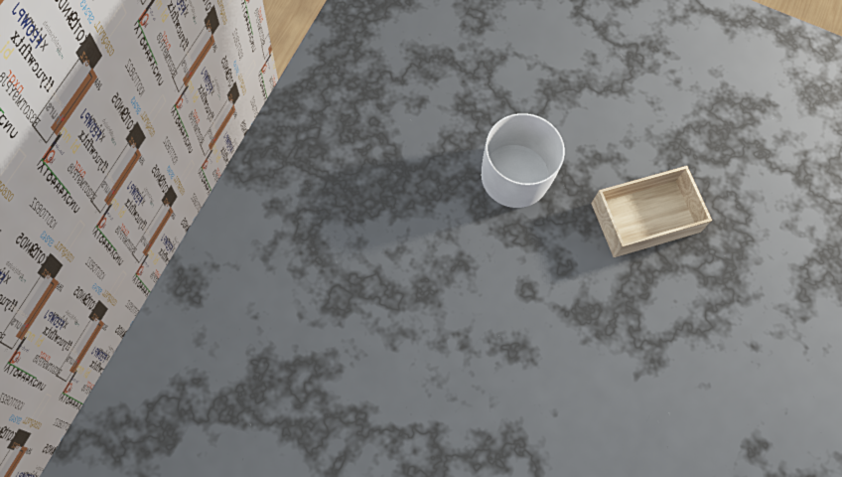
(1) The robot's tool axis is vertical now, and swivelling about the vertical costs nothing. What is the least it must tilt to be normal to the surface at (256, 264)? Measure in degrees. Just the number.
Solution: 0
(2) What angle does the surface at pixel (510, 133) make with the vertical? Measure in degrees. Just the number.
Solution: 3
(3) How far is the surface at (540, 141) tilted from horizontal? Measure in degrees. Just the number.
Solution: 87
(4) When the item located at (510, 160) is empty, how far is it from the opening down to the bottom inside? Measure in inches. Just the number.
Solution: 2.3
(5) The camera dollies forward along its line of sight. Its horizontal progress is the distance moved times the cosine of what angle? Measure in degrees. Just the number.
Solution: 69
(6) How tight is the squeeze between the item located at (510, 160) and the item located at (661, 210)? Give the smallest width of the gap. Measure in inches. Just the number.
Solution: 1.7
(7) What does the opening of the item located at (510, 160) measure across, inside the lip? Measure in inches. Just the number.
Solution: 2.8
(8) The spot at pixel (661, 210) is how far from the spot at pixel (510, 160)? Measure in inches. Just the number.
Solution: 6.1
